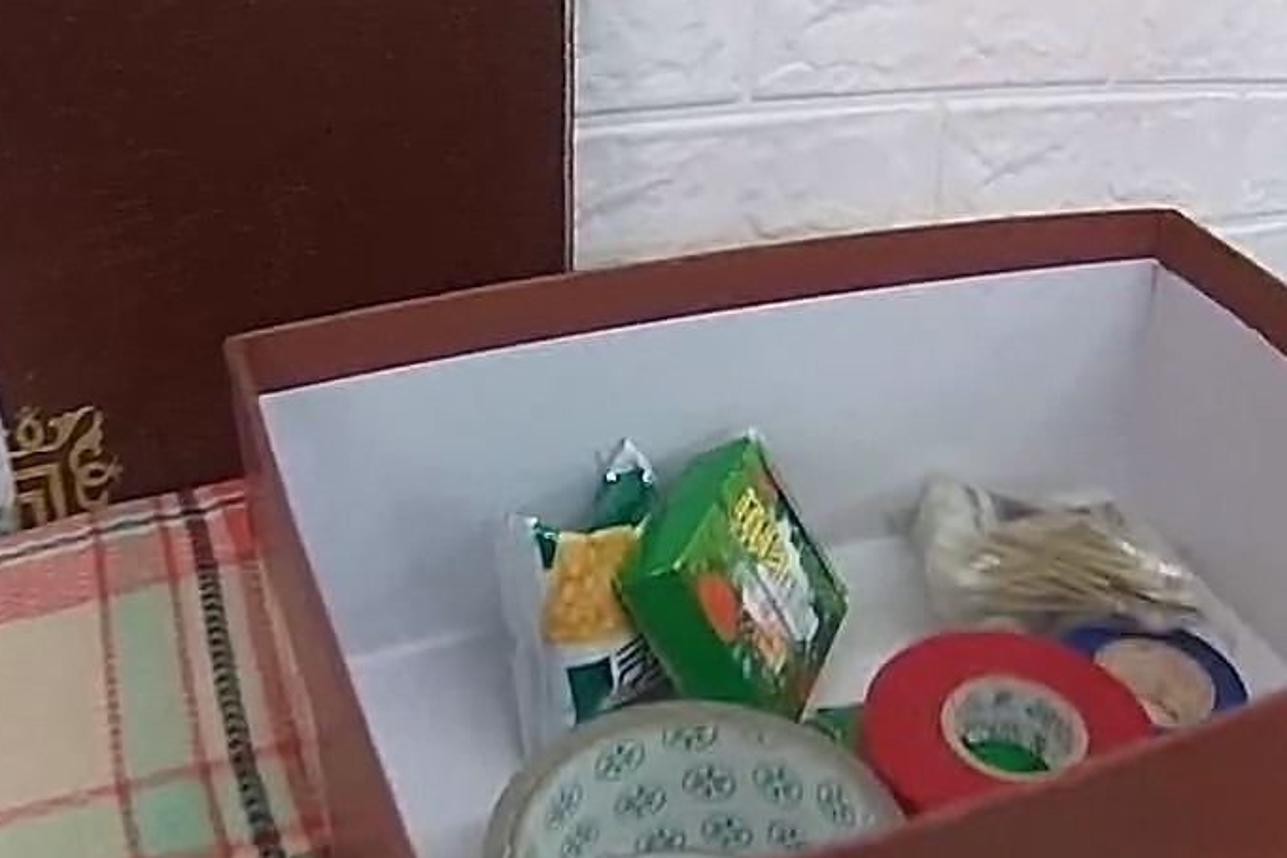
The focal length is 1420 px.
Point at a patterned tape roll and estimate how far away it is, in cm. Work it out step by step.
Position in the image: (692, 809)
Endpoints: (484, 836), (849, 748)
Apparent size = √((849 - 484)² + (836 - 748)²) = 375 px
Physical size ≈ 7.7 cm
Depth = focal length × physical size / apparent size = 1420 × 7.7 / 375 = 29.2 cm
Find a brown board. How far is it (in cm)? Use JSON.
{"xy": [257, 102], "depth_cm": 39.3}
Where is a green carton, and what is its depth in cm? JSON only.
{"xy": [734, 579], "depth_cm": 33.1}
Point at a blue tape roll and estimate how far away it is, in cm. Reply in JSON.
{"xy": [1168, 669], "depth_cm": 34.5}
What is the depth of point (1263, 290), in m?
0.35
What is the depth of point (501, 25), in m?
0.41
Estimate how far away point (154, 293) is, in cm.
41.0
